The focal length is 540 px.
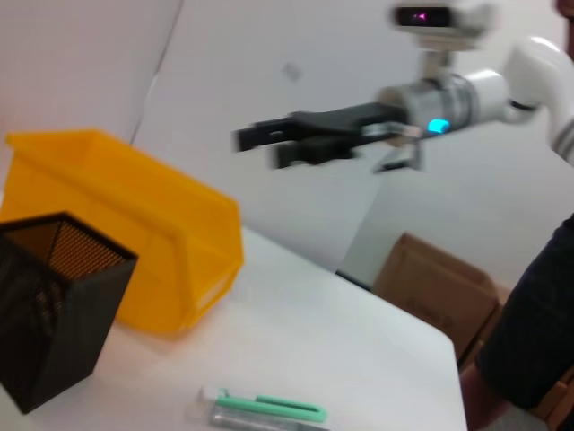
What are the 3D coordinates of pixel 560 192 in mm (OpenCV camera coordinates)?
(1321, -120, 2614)

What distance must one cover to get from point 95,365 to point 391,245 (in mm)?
2477

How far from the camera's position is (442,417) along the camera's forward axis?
604 millimetres

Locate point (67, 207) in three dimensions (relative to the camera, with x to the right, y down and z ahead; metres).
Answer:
(-0.187, -0.009, 0.483)

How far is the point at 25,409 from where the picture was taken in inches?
14.39

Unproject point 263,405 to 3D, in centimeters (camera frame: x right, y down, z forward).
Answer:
(-1.5, 15.8, 46.2)

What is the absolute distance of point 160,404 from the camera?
16.92 inches

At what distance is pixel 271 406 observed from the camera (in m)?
0.466

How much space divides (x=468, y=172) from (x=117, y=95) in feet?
7.167

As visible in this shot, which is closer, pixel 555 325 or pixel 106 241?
pixel 106 241

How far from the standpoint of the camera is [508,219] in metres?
2.688

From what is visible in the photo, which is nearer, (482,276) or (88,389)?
(88,389)

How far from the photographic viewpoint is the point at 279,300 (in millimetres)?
688

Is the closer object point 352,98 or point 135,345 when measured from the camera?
point 135,345

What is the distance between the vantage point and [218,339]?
1.797ft

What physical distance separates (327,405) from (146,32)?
1.858 feet

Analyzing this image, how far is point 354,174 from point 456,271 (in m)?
2.076

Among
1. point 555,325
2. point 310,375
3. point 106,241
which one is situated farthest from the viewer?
point 555,325

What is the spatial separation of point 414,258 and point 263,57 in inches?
70.97

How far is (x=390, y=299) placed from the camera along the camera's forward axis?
2535 millimetres

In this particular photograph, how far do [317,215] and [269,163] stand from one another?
112 mm

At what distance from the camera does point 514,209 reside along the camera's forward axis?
8.764 feet

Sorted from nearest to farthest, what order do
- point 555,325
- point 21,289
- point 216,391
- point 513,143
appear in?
1. point 21,289
2. point 216,391
3. point 555,325
4. point 513,143
